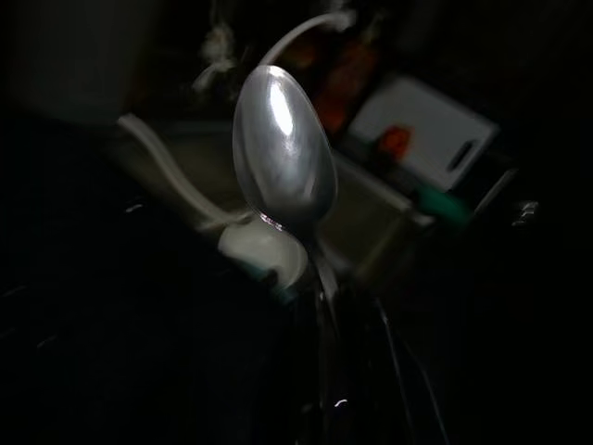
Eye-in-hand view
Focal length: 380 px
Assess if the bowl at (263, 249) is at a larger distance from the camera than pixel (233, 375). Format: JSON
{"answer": true}
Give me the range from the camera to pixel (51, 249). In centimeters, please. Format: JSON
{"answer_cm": 22.7}
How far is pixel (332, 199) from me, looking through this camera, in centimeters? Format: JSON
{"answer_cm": 14.1}
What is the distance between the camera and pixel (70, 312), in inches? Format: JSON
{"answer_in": 7.9}
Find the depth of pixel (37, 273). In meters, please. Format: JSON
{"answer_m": 0.210}
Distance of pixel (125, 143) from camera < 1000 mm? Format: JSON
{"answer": true}
